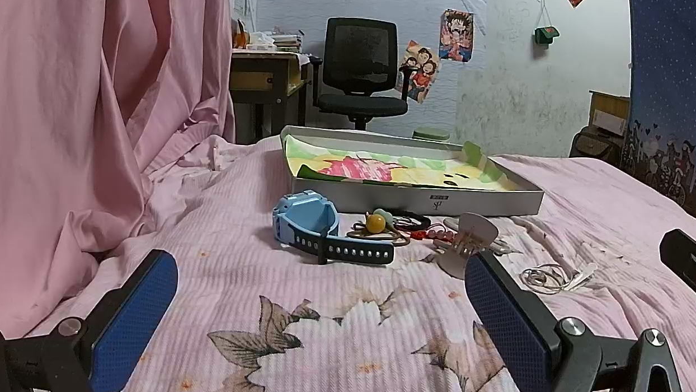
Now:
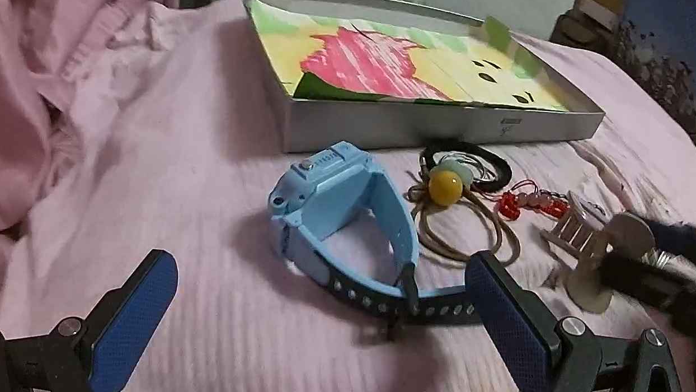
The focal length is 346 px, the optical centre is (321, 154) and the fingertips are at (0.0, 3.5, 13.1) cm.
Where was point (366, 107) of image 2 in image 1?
[336, 185]
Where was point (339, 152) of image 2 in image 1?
[307, 193]
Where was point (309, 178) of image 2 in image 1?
[289, 200]
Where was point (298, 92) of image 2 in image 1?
[300, 178]
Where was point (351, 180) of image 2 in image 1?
[311, 203]
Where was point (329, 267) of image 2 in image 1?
[295, 232]
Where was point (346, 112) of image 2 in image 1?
[325, 187]
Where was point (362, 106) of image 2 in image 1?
[334, 184]
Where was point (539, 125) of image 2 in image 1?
[471, 201]
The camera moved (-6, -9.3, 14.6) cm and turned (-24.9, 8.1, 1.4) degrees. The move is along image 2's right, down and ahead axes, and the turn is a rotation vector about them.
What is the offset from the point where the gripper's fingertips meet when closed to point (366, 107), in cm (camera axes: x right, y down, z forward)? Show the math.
In image 1: (336, 185)
Lens distortion: small
Without the rotation = (336, 185) rotated by (24.9, -8.1, -1.4) degrees = (284, 29)
Disparity in x = 284 − 366 = -82 px
Pixels from centre = 284 − 321 = -37 px
Depth = (focal length × move right − pixels from centre × move ahead) ÷ disparity = (346 × (-6) − (-37) × 14.6) ÷ (-82) = (-2076 − (-540.2)) ÷ (-82) = -1535.8 ÷ (-82) = 18.7 cm
Right of the camera = (x − centre x) × depth ÷ focal length = (366 − 321) × 18.7 ÷ 346 = 2.4 cm
Down from the camera = (y − centre y) × depth ÷ focal length = (107 − 154) × 18.7 ÷ 346 = -2.5 cm
Offset = (right, down, depth) − fingertips = (2.4, -2.5, 18.7) − (0.0, 3.5, 13.1) = (2.4, -6.0, 5.6) cm
Would closing now pinch that exact spot? no
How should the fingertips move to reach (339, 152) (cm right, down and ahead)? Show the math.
In image 1: (307, 193)
Lens distortion: small
Without the rotation = (307, 193) rotated by (24.9, -8.1, -1.4) degrees = (254, 39)
Disparity in y = 39 − 152 = -113 px
Pixels from centre = 39 − 154 = -115 px
Depth = (focal length × move down − pixels from centre × move ahead) ÷ disparity = (346 × (-9.3) − (-115) × 14.6) ÷ (-113) = (-3217.8 − (-1679)) ÷ (-113) = -1538.8 ÷ (-113) = 13.6 cm
Right of the camera = (x − centre x) × depth ÷ focal length = (339 − 321) × 13.6 ÷ 346 = 0.7 cm
Down from the camera = (y − centre y) × depth ÷ focal length = (152 − 154) × 13.6 ÷ 346 = -0.1 cm
Offset = (right, down, depth) − fingertips = (0.7, -0.1, 13.6) − (0.0, 3.5, 13.1) = (0.7, -3.6, 0.5) cm
Would closing now pinch that exact spot? no
